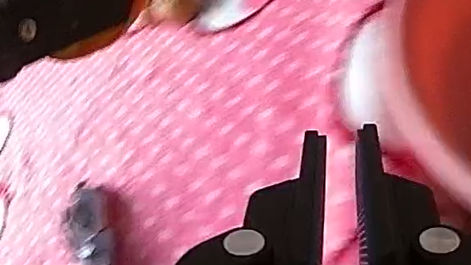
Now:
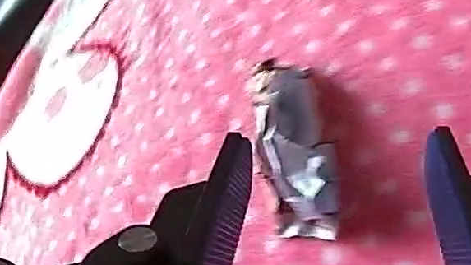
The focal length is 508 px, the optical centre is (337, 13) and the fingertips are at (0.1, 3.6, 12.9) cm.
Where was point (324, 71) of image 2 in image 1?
[115, 186]
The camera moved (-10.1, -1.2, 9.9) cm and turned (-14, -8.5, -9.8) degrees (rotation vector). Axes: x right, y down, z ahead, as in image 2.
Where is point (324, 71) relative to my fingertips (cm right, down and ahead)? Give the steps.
Same point in image 1: (115, 186)
Lens distortion: too large to triangulate
Depth ≈ 22.6 cm
Right of the camera = (x - centre x) * depth / focal length = (324 - 337) * 22.6 / 508 = -0.6 cm
Down from the camera = (y - centre y) * depth / focal length = (71 - 13) * 22.6 / 508 = 2.6 cm
Offset = (right, down, depth) - fingertips = (-0.6, 2.6, 22.6) - (0.1, 3.6, 12.9) = (-0.7, -1.0, 9.7) cm
Is that point where the fingertips would close? no
